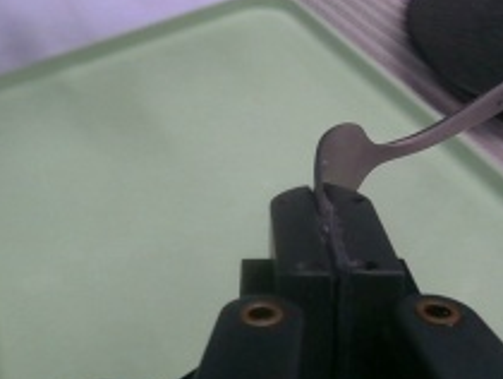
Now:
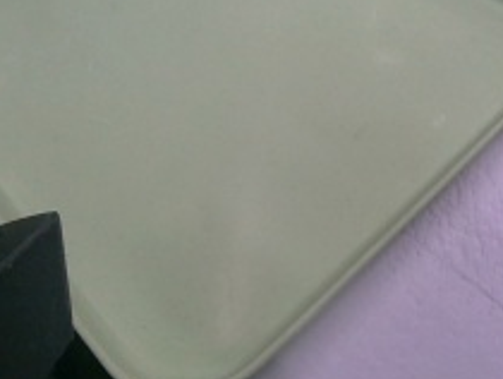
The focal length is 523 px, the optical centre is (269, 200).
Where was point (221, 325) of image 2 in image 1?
out of view
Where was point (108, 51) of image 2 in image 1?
[169, 268]
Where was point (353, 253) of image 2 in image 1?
out of view
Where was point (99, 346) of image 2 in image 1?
out of view
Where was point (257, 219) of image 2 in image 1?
out of view
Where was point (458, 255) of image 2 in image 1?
out of view
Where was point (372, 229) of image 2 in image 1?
out of view
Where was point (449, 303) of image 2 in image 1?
out of view
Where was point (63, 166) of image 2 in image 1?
out of view
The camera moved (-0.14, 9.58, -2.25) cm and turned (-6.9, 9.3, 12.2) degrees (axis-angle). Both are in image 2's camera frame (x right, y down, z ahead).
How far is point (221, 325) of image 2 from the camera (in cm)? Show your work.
Same point in image 1: out of view, so can't triangulate
Estimated depth ~ 19.0 cm
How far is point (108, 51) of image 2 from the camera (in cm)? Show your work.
Same point in image 1: (169, 268)
Lens distortion: small
Corrected for the turn = (169, 268) rotated by (6.9, -9.3, -12.2) degrees = (90, 236)
Parallax in y = 236 - 51 = 185 px
Pixels from centre = 236 - 200 = 36 px
Depth = (focal length * move down - pixels from centre * move ahead) / parallax = (523 * 9.58 - 36 * (-2.25)) / 185 = (5010.34 - (-81)) / 185 = 5091.34 / 185 = 27.5 cm
